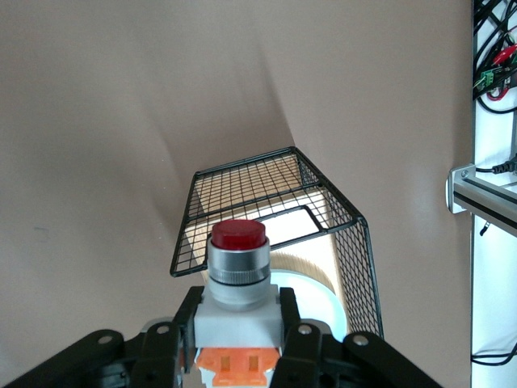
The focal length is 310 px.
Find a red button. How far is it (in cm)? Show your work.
Location: (232, 234)
Opposite edges: (212, 235), (265, 235)
Size in the image = 265 - 212 = 53 px
Actual size ~ 2.3 cm
Depth = focal length * actual size / size in the image = 310 * 2.3 / 53 = 13.5 cm
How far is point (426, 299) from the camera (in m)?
0.609
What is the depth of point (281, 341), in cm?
13.0
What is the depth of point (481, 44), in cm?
45.5
